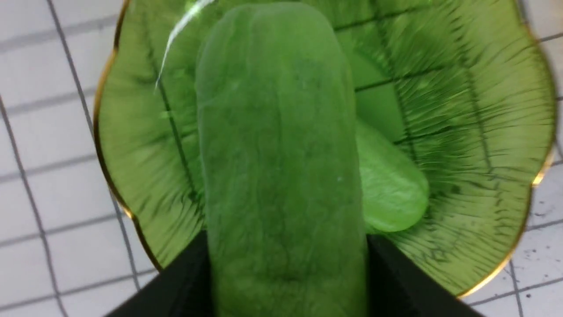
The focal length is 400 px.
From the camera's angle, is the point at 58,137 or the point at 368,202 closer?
the point at 368,202

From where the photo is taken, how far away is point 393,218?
0.216 m

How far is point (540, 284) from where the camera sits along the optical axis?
0.868 ft

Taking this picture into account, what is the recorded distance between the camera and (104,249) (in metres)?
0.238

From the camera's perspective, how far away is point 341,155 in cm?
9.1

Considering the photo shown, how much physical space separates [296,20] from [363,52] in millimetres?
157

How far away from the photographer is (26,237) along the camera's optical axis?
0.233 m

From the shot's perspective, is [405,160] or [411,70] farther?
[411,70]

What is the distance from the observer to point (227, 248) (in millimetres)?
90

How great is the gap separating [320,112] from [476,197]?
0.631ft

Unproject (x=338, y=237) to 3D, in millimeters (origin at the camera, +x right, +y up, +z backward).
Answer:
(12, -16, -87)

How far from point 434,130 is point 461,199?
0.151ft

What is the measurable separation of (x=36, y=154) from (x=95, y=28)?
0.081m

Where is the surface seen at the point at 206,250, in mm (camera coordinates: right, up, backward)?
(-20, -22, -100)

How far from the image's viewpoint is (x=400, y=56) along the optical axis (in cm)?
24.3

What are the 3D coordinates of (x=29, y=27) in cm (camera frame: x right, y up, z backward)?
(-14.5, 7.7, -22.7)

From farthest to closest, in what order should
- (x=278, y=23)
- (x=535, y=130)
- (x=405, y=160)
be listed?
(x=535, y=130)
(x=405, y=160)
(x=278, y=23)

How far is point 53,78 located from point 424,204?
0.219m

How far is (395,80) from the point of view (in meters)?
0.244

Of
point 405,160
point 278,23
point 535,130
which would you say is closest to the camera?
point 278,23

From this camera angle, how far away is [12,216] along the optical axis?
23.2cm

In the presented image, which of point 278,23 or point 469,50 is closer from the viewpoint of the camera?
point 278,23

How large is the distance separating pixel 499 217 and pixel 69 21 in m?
0.273
